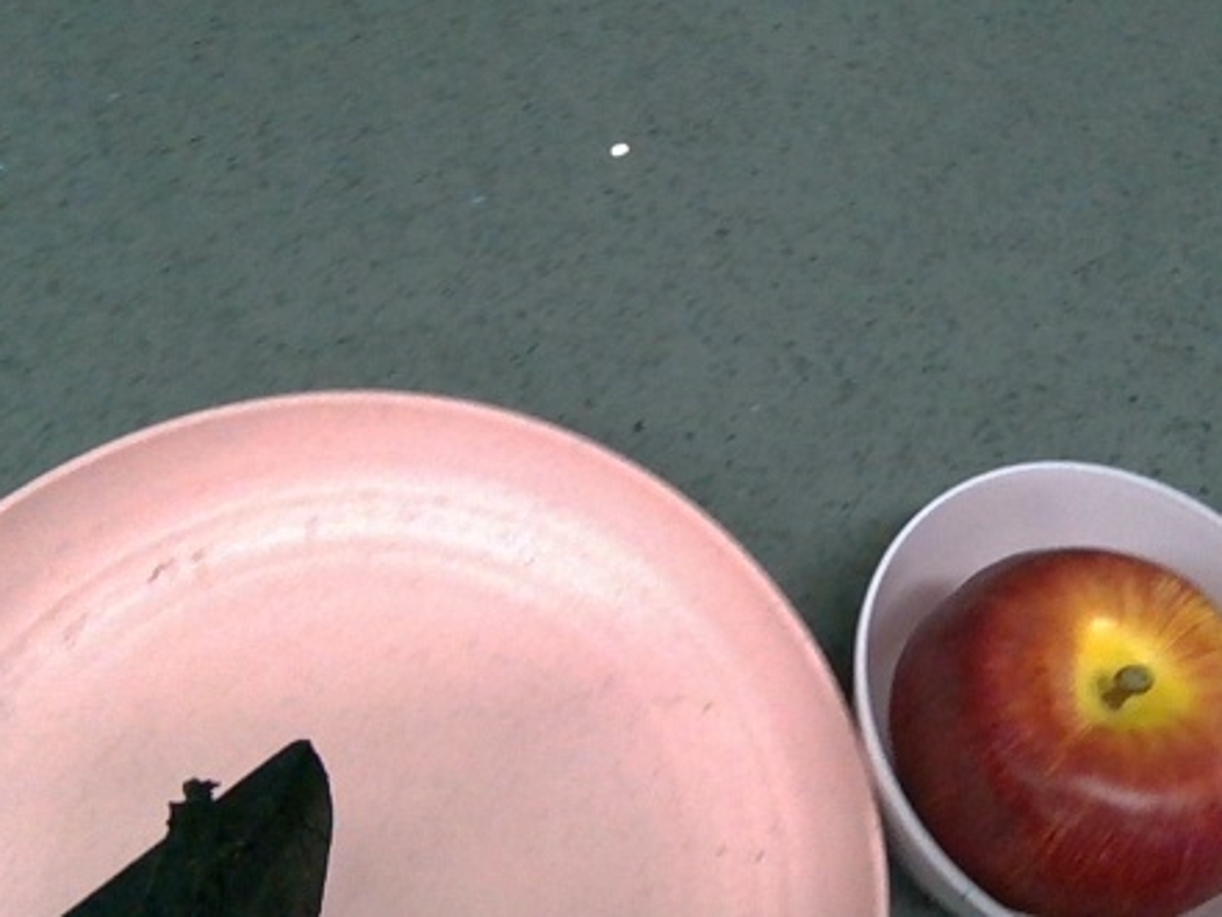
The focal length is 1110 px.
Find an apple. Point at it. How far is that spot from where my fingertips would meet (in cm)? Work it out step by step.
Where the fingertips would meet: at (789, 783), depth ≈ 10.2 cm
Apple: at (1082, 710), depth ≈ 21.5 cm
Ahead = object depth - fingertip depth = 21.5 - 10.2 = 11.3 cm
Right of the fingertips ≈ 6.9 cm
Down from the fingertips ≈ 0.7 cm
Distance = √(ahead² + right² + down²) = √(11.3² + 6.9² + 0.7²) = 13.3 cm
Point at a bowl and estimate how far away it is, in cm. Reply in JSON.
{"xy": [1026, 508], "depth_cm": 27.3}
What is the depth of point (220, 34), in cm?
36.2
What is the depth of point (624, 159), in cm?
36.5
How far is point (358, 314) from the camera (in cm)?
31.8
